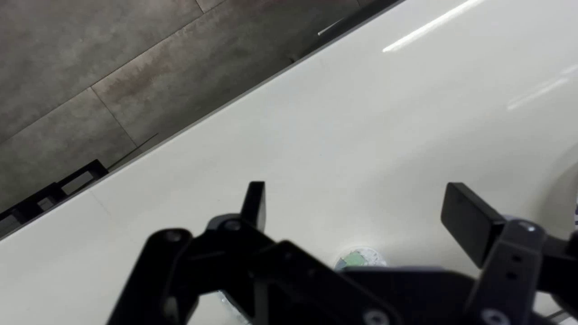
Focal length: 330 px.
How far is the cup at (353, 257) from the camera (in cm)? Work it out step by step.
True size ≈ 4.8 cm
Endpoints: (338, 259), (380, 255)
Size in the image = √((380 − 338)² + (259 − 255)²) = 42 px
Distance = focal length × true size / size in the image = 330 × 4.8 / 42 = 37.7 cm
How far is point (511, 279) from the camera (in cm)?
8.3
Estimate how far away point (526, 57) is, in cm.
31.9
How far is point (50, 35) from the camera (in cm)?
103.4
